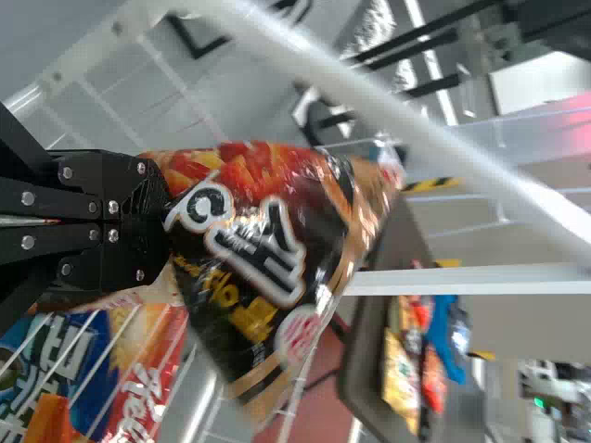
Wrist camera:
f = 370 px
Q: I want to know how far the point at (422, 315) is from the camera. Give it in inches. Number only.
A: 45.0
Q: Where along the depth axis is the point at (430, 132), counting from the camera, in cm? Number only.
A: 17.2
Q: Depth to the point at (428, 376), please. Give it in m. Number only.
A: 1.159
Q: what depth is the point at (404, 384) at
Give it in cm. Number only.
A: 94.7
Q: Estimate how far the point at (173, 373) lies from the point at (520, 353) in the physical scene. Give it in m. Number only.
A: 2.024
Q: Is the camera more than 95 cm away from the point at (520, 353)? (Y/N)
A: Y
